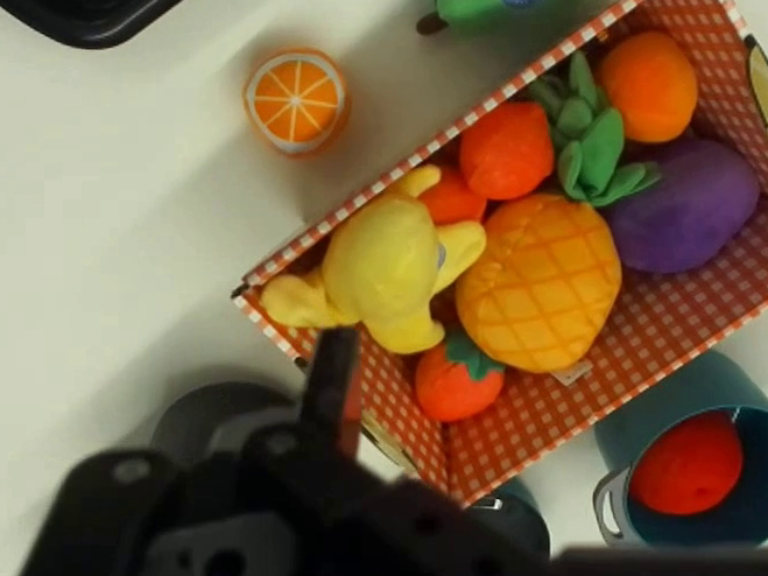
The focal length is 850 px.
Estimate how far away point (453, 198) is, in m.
0.45
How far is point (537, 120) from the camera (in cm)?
44.0
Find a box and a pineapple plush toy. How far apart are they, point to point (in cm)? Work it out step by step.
Box: pixel (755, 276), depth ~ 44.9 cm
Pineapple plush toy: pixel (538, 285), depth ~ 43.6 cm
Difference across the image ~ 11.6 cm
Depth difference = 44.9 - 43.6 = 1.3 cm
Total distance = sqrt(difference across the image**2 + depth difference**2) = sqrt(11.6**2 + 1.3**2) = 11.7 cm
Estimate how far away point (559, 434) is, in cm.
45.8
